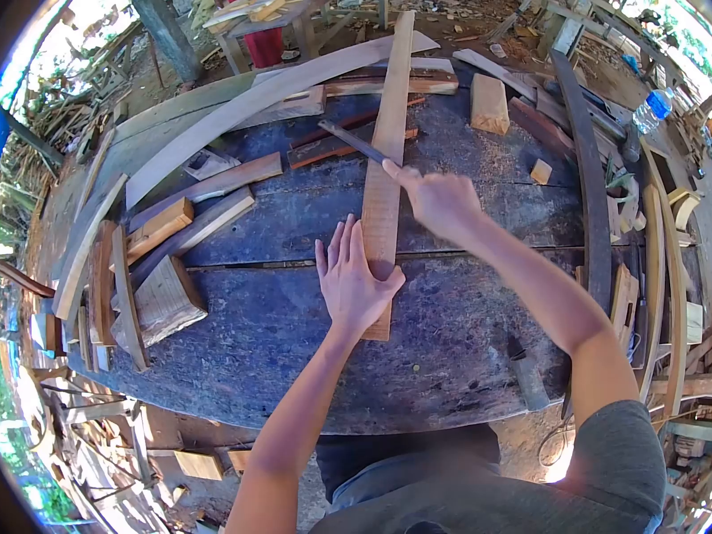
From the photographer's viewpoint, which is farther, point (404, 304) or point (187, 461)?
point (187, 461)

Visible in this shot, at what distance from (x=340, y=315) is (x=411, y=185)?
7.86 inches

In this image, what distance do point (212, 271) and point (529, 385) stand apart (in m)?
0.546

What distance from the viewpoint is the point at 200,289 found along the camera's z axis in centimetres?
42.1

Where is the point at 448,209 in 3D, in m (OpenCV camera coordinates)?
(0.118, -0.074, 0.332)

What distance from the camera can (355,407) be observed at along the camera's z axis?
0.367 metres

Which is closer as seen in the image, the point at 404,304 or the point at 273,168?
the point at 404,304

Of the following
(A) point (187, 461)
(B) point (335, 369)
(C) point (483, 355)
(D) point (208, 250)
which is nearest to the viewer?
(B) point (335, 369)

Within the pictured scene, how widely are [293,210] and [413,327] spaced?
266 mm

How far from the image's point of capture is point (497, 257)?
11.81 inches

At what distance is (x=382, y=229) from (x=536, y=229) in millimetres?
274

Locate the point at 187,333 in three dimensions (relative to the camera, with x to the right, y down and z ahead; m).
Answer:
(-0.298, 0.116, 0.405)

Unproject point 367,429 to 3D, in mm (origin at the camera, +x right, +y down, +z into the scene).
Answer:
(13, 243, 358)

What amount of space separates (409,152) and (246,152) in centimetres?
31.9

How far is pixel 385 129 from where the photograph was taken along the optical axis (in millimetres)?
413

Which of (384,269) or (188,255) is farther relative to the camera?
(188,255)

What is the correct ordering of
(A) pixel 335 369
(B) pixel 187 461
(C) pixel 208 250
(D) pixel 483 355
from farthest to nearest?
(B) pixel 187 461, (C) pixel 208 250, (D) pixel 483 355, (A) pixel 335 369

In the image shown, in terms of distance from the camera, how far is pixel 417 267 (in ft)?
1.320

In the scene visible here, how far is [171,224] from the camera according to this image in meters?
0.409

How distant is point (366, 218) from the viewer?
39.9 centimetres

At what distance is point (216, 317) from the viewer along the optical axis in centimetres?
40.9

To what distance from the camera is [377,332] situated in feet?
1.219

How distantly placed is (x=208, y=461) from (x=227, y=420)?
96.1 centimetres
